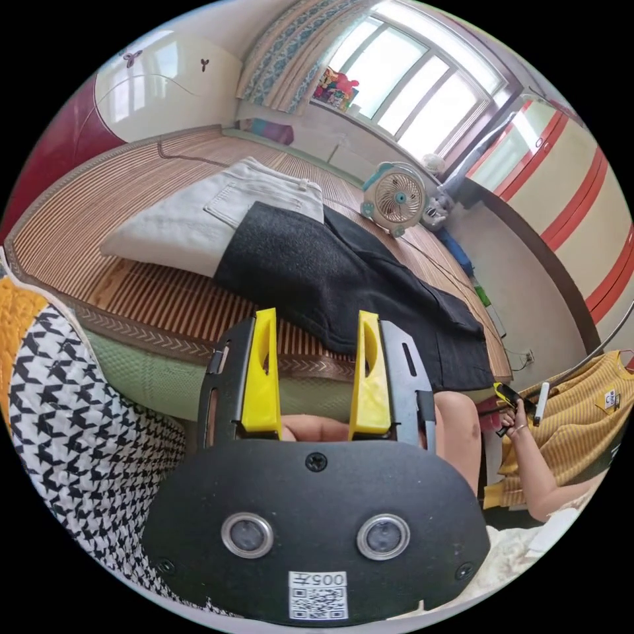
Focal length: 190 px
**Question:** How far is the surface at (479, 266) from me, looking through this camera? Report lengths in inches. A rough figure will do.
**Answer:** 58

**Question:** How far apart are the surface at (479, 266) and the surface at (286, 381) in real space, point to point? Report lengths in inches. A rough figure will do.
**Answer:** 86

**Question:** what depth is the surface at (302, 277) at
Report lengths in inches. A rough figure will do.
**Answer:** 10

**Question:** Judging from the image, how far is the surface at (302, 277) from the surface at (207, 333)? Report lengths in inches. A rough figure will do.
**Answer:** 7

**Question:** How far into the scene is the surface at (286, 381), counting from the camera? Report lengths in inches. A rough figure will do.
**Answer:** 11

